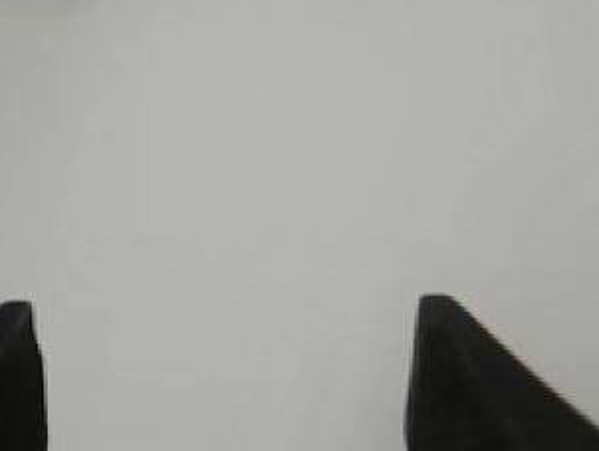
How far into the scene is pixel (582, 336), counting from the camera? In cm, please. It's roughly 38 centimetres from the lens.
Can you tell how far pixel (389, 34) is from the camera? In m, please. That's 0.45 metres.
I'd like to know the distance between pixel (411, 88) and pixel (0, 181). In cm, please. My estimate is 18 centimetres.
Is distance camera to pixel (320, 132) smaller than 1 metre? yes
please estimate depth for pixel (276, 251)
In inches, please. It's about 15 inches away.
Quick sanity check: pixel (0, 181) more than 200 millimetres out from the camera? yes
